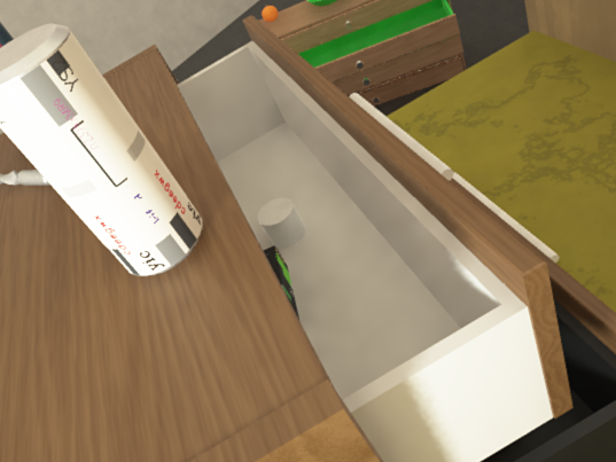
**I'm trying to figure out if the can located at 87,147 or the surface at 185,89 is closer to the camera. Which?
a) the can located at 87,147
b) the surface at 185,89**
a

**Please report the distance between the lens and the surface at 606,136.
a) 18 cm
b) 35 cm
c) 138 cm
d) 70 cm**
d

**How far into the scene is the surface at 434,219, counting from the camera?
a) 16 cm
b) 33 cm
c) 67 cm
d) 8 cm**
b

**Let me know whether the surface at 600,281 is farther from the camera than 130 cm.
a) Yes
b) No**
b

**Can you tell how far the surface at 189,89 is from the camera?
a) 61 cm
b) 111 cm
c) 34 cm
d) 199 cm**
a

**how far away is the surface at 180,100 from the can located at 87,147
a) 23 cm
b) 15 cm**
a

